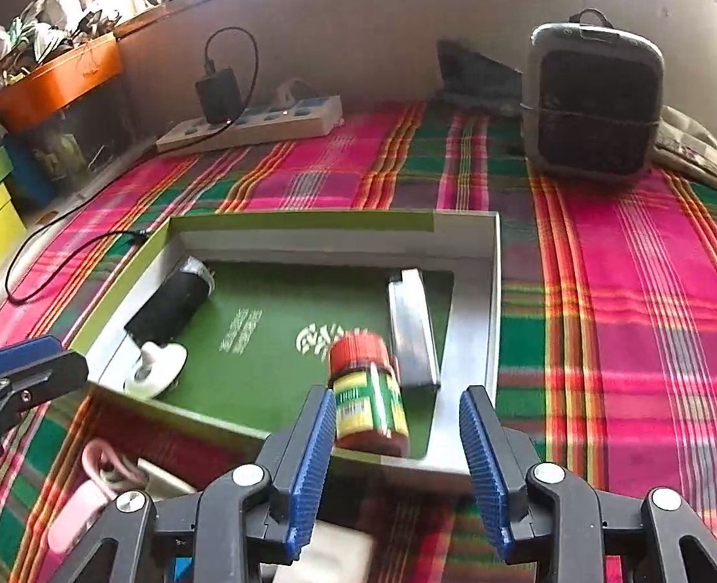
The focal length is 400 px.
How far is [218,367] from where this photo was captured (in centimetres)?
21.8

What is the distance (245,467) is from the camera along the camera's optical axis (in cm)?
8.0

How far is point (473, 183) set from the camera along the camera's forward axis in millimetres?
315

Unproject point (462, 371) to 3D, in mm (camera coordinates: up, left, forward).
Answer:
(-39, -51, 190)

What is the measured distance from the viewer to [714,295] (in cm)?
18.9

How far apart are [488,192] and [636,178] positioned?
133 mm

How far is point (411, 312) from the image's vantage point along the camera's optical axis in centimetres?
20.6

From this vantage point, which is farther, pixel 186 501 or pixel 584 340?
pixel 584 340

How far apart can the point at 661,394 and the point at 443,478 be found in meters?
0.125

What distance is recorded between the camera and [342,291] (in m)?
0.243

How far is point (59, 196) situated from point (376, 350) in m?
0.636

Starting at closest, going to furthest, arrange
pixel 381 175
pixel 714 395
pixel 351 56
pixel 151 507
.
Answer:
pixel 151 507, pixel 714 395, pixel 381 175, pixel 351 56

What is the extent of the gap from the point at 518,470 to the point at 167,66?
68.4cm

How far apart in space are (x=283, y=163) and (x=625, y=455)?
1.257 ft

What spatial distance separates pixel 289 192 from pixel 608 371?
283 mm

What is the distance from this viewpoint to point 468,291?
0.738 ft

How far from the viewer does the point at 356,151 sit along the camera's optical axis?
1.281ft

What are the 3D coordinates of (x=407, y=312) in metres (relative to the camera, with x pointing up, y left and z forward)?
(-0.011, -0.025, 0.207)

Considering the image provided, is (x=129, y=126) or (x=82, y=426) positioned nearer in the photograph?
(x=82, y=426)

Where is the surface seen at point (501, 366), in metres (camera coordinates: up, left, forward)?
(-0.038, -0.071, 0.190)

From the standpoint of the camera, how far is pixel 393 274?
0.244m

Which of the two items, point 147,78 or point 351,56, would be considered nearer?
point 351,56

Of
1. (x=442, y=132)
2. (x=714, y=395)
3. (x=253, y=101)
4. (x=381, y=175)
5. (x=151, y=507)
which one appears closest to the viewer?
(x=151, y=507)
